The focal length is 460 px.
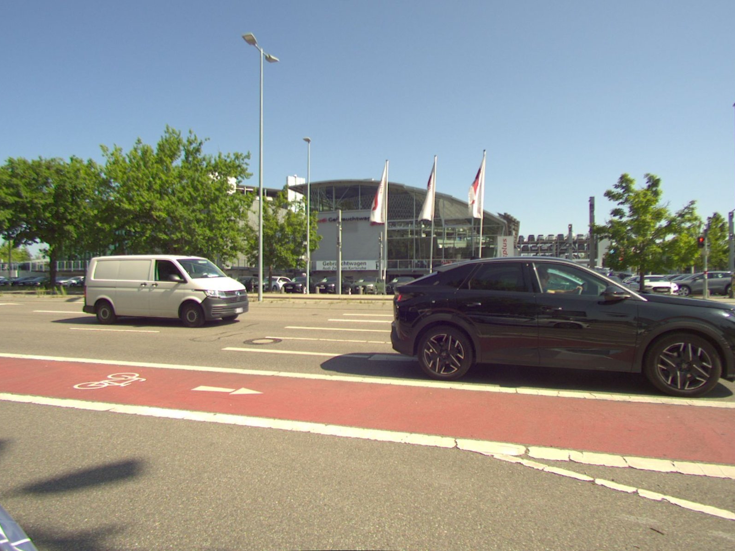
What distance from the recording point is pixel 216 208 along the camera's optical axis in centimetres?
3208

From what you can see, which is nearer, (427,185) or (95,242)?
(427,185)

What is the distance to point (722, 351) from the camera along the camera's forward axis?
5236 mm

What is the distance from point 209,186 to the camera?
1306 inches

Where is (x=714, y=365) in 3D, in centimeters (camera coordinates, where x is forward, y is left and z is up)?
(534, -389, -98)

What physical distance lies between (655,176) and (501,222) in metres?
19.2

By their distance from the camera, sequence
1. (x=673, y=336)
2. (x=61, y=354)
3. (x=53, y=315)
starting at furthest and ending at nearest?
(x=53, y=315) → (x=61, y=354) → (x=673, y=336)

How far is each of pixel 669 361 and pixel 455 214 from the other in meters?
50.6

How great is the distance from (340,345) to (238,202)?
30.8 metres

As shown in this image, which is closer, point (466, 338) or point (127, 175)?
point (466, 338)

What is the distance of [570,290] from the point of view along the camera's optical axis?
689cm

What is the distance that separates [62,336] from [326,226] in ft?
135

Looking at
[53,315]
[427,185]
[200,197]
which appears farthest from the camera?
[200,197]

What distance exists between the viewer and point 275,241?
3110 cm

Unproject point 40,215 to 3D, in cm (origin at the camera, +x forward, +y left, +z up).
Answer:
(3546, 2620, 465)

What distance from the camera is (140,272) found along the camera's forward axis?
40.4 ft

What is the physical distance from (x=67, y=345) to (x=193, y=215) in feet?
97.5

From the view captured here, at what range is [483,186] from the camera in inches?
1125

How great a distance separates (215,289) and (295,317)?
10.8ft

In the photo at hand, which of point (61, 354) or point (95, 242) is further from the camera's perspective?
point (95, 242)

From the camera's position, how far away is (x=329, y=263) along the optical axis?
51258 millimetres

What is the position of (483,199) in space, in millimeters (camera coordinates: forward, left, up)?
(28599, -7140, 4538)

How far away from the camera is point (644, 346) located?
5.47 meters
